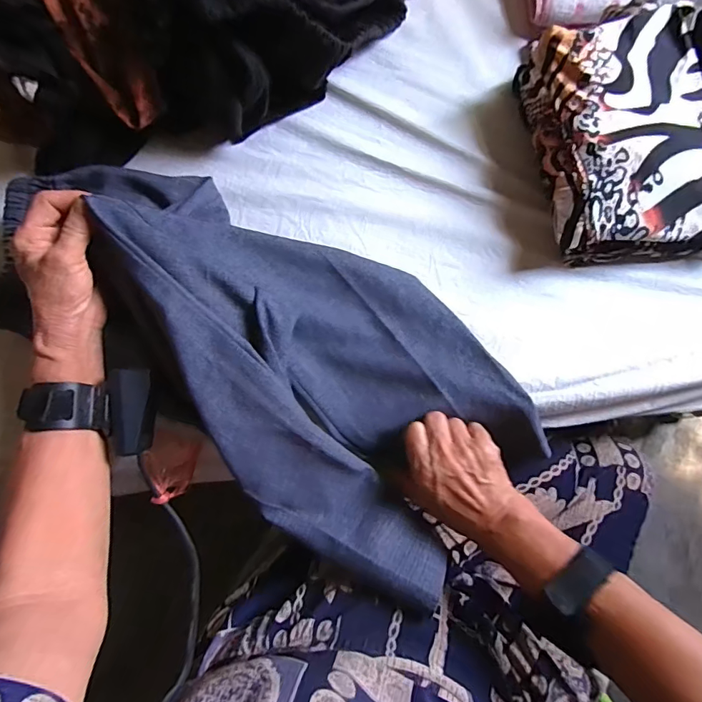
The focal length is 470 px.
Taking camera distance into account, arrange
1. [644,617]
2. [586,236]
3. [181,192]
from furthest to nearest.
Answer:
[181,192] → [586,236] → [644,617]

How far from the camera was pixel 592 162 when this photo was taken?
0.422 metres

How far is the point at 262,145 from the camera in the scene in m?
0.529

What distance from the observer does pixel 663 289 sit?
46.4cm

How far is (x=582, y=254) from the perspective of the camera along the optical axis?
0.457 m

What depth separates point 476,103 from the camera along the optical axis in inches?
20.53

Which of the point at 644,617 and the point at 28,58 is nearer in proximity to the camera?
the point at 644,617

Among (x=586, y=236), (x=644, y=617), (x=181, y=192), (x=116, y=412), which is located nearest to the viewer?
(x=644, y=617)

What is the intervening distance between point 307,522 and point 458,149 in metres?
0.418

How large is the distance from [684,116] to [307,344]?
0.417m

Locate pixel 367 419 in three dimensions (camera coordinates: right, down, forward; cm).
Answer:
(1.6, 6.6, 45.7)

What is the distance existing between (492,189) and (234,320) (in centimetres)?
30.5

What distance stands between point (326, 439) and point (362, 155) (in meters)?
0.318

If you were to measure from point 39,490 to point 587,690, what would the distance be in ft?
1.679

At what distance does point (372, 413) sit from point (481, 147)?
1.032 ft

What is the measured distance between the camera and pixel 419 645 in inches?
14.96

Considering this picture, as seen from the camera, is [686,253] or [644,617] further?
[686,253]

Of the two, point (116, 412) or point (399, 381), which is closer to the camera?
point (116, 412)

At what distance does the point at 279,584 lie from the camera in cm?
45.3

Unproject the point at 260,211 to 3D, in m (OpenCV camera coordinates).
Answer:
(-0.099, -0.154, 0.511)

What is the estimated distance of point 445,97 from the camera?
529 millimetres

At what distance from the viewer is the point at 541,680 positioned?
0.444 meters

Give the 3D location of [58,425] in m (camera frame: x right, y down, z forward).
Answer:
(-0.221, 0.056, 0.360)
